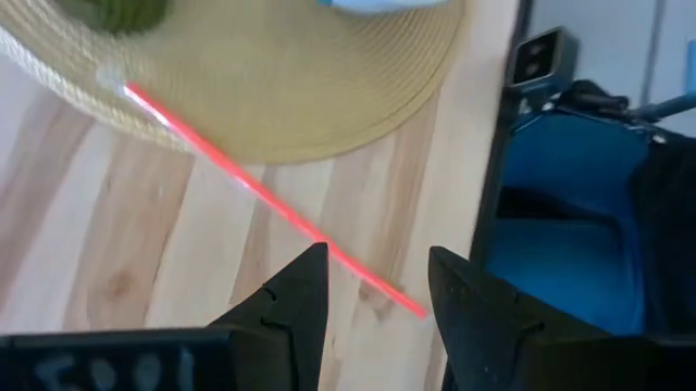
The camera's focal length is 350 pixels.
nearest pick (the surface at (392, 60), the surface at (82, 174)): surface at (82, 174)
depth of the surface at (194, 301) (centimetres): 23.3
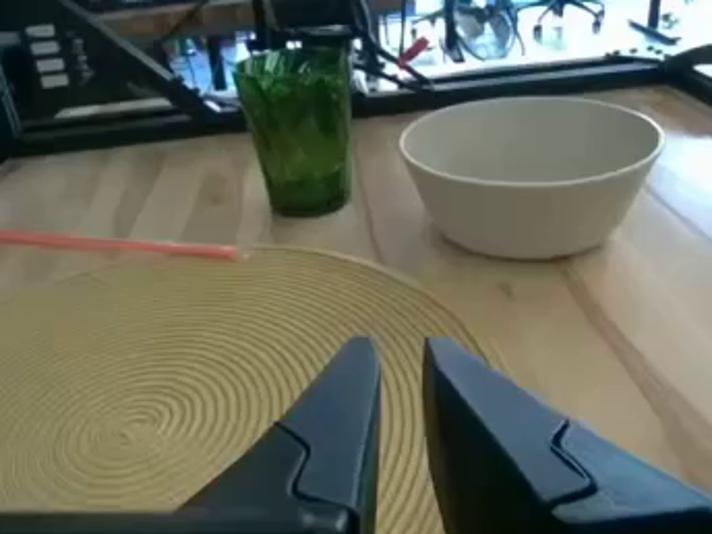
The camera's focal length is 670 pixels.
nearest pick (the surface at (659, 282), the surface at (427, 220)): surface at (659, 282)
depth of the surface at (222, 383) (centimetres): 34.8
